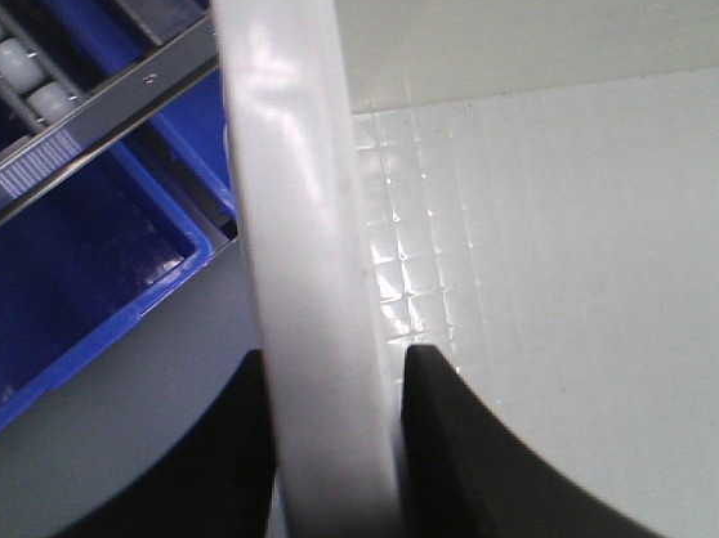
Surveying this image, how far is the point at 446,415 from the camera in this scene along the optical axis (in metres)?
0.092

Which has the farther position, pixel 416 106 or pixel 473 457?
pixel 416 106

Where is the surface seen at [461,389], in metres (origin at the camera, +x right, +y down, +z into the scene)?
(0.016, 0.019, 0.100)

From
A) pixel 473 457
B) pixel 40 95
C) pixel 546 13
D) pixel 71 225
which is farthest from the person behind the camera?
pixel 71 225

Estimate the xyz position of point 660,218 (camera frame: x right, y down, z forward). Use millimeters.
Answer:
(148, -25, 319)

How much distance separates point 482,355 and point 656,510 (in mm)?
108

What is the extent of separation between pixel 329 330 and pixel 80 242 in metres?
0.887

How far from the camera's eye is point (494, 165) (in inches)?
12.00

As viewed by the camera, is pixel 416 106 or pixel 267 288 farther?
pixel 416 106

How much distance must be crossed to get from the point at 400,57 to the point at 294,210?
0.545 ft

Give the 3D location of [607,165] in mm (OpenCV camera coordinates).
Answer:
(122, -51, 317)

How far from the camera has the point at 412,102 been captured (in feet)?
0.963

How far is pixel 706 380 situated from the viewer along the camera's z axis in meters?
0.317

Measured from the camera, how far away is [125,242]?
0.894 m

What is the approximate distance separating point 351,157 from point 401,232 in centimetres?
20.8

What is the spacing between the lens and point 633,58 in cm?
29.6

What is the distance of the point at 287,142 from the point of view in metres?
0.083

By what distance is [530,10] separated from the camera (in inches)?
8.69

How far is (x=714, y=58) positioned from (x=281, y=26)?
30.5 cm

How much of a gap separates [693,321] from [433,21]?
207 mm

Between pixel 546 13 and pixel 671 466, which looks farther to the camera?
pixel 671 466

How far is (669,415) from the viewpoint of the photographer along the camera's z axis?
0.312 m

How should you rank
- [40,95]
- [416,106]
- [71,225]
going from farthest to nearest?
1. [71,225]
2. [40,95]
3. [416,106]
